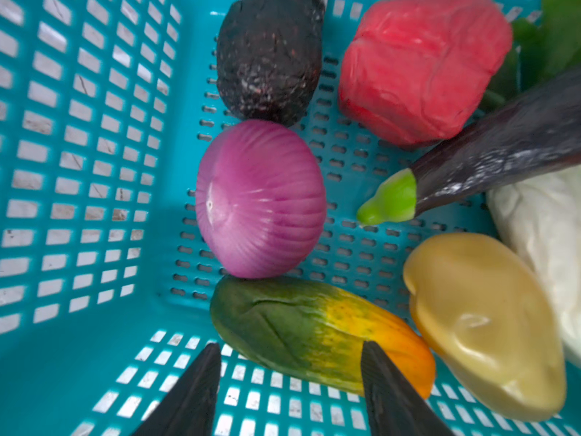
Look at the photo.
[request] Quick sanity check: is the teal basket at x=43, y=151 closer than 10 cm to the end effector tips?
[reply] no
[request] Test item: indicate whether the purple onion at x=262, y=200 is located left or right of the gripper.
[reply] left
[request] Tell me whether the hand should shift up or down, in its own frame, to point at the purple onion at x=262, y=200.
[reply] up
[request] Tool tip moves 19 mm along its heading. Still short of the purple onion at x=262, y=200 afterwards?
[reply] yes
